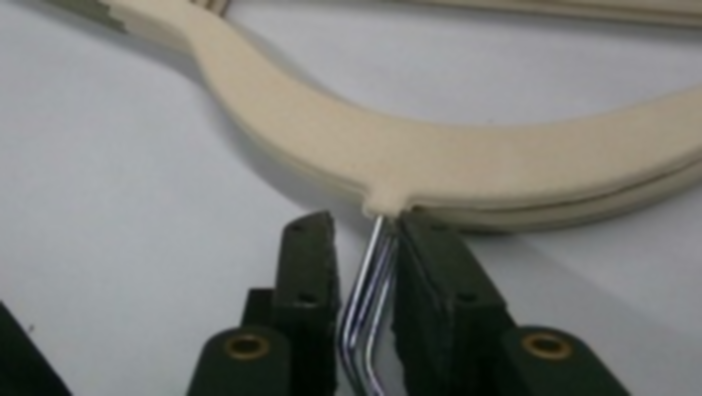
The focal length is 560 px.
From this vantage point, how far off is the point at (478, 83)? about 13.6 cm
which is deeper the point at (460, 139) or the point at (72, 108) the point at (72, 108)
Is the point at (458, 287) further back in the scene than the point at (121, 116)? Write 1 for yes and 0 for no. 0
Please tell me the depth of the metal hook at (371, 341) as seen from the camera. about 9.3 cm
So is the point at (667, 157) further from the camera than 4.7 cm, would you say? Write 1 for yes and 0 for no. 1
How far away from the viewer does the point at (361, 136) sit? about 12.0 cm
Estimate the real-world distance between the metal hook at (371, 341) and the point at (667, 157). about 6.7 cm
